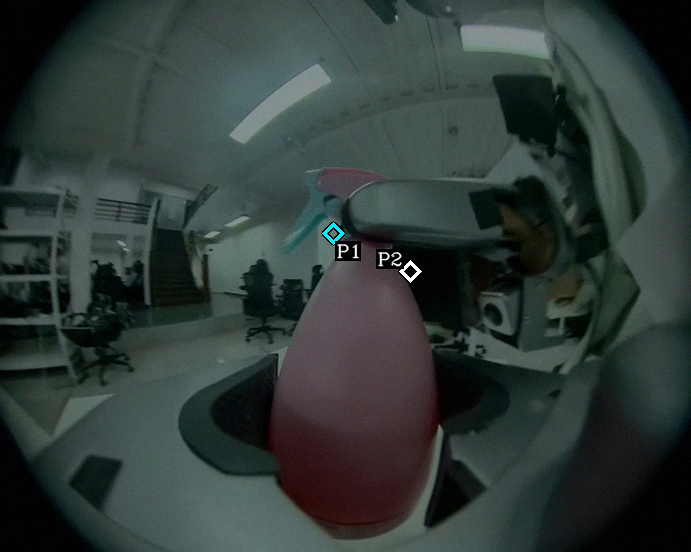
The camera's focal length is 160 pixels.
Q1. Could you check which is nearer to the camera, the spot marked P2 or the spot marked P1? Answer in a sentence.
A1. Between the spot marked P2 and the spot marked P1, the one closer to the camera is the spot marked P2.

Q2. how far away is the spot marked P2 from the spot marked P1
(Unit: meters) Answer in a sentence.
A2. The vector from the spot marked P1 to the spot marked P2 has a length of 2.34 m.

